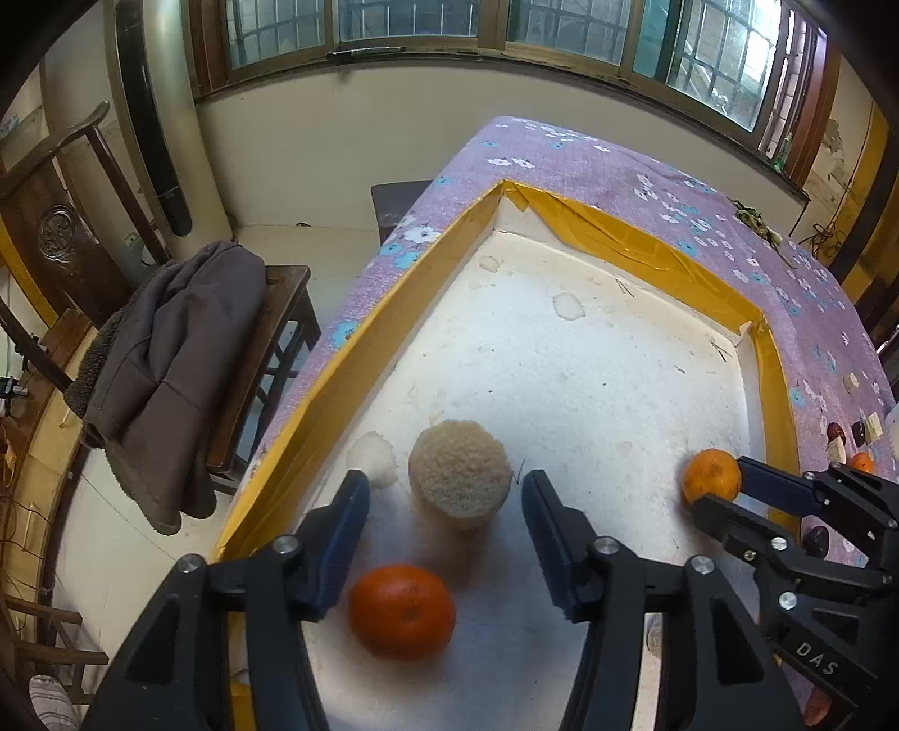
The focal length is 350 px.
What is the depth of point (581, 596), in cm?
6.3
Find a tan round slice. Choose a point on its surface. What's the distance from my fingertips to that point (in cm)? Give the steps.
Where the fingertips would meet: at (443, 477), depth ≈ 13.1 cm
Tan round slice: at (460, 473), depth ≈ 11.1 cm
Ahead = object depth - fingertip depth = 11.1 - 13.1 = -2.0 cm
Right of the fingertips ≈ 0.6 cm
Down from the fingertips ≈ -0.7 cm
Distance = √(ahead² + right² + down²) = √((-2.0)² + 0.6² + (-0.7)²) = 2.2 cm
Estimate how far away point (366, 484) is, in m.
0.12
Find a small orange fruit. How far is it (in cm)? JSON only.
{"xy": [400, 608], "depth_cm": 8.5}
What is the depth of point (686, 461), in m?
0.15
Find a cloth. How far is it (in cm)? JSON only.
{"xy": [173, 346], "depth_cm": 41.5}
